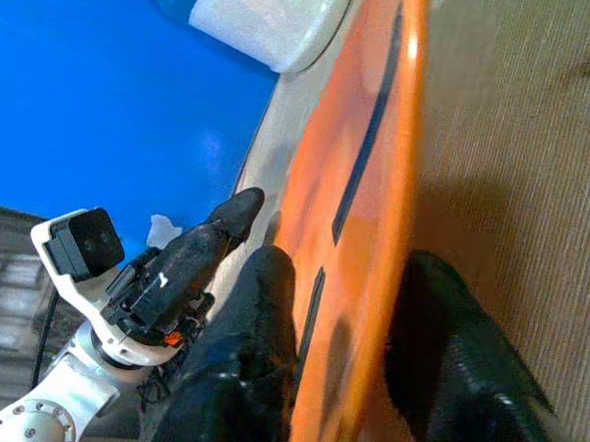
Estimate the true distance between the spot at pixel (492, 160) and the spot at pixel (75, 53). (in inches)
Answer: 13.5 in.
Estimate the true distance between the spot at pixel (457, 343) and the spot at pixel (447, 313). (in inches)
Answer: 0.2 in.
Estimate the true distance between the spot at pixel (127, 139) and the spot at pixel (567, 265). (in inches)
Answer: 13.9 in.
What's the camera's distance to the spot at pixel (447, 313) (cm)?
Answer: 6.8 cm.
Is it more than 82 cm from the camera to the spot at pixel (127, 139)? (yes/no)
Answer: No.
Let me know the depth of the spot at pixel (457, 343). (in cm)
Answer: 6.4 cm.
